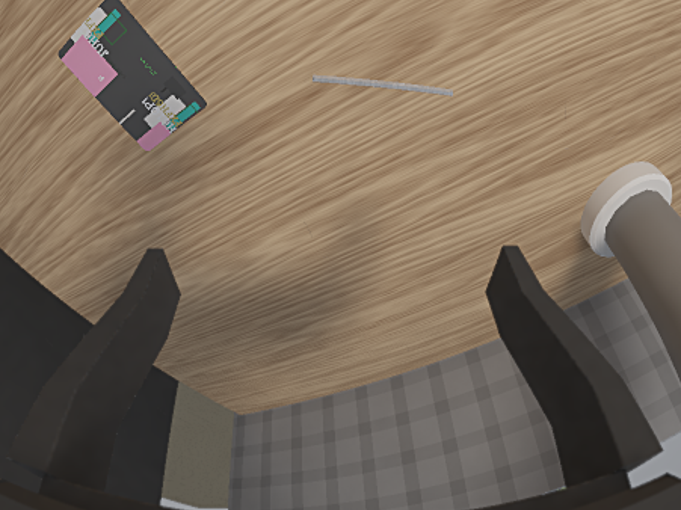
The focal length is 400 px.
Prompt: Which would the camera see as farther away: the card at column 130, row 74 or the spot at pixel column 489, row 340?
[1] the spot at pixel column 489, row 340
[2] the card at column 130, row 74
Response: 1

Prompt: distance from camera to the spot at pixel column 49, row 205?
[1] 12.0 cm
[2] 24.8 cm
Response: 2

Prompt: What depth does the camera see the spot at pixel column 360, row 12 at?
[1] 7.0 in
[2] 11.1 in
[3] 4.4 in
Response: 1

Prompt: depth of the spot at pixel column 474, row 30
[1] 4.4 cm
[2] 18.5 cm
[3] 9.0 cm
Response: 2

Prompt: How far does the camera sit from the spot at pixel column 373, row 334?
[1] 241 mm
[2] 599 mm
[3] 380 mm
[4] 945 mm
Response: 3

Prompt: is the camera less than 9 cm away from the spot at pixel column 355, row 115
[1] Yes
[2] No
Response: 2

